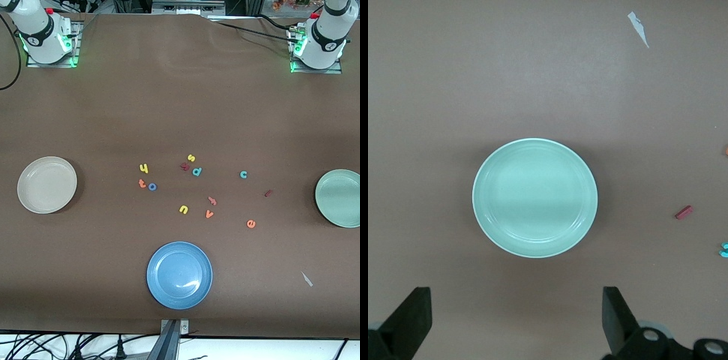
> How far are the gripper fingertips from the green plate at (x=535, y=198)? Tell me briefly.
roughly 12.4 inches
